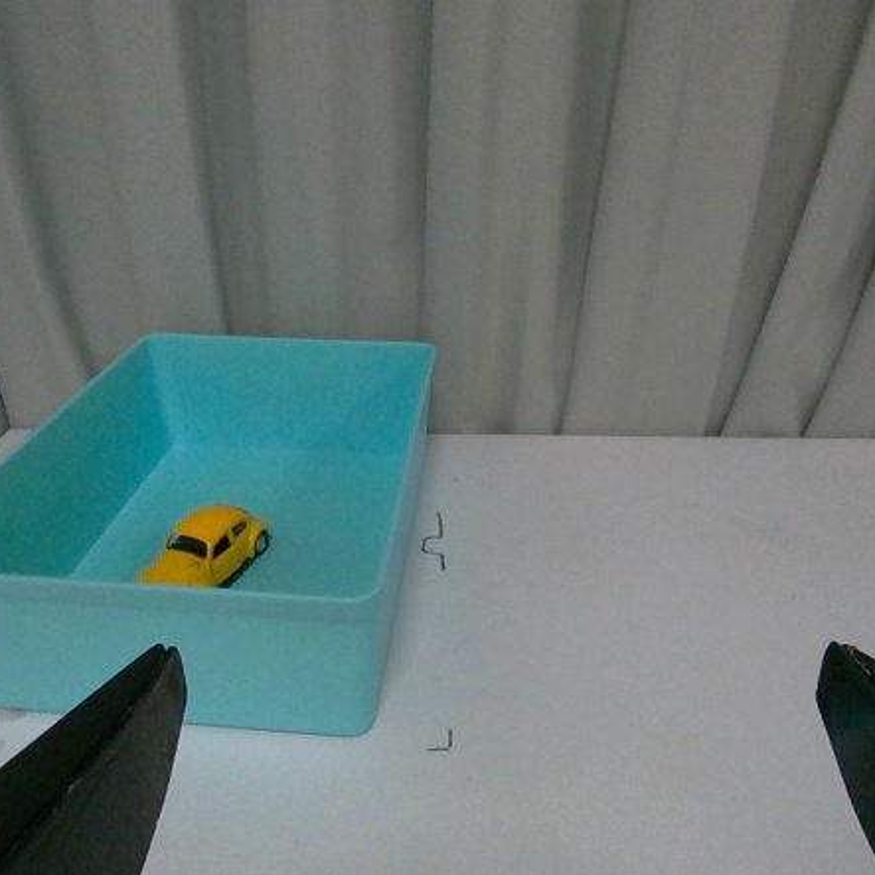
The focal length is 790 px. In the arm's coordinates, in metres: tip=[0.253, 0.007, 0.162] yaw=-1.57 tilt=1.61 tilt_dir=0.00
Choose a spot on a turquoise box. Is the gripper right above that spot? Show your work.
Turquoise box: pixel (241, 662)
Where the gripper would land: below the image
Error right in the image ≈ -0.088 m
Error up in the image ≈ 0.213 m
Image right, in the arm's axes = (cos(yaw), sin(yaw)) = (cos(-1.57), sin(-1.57)) = (0.001, -1.000)
Image up, in the arm's axes = (-sin(yaw), cos(yaw)) = (1.000, 0.001)
Move = error right × image right + error up × image up = -0.088 × (0.001, -1.000) + 0.213 × (1.000, 0.001) = (0.213, 0.088) m
New position = tip + move = (0.253, 0.007) + (0.213, 0.088) = (0.466, 0.095) m
Length of the move = √(0.213² + 0.088²) = 0.230 m
Lined up (within 0.02 m)? 0.230 ≥ 0.02, so no
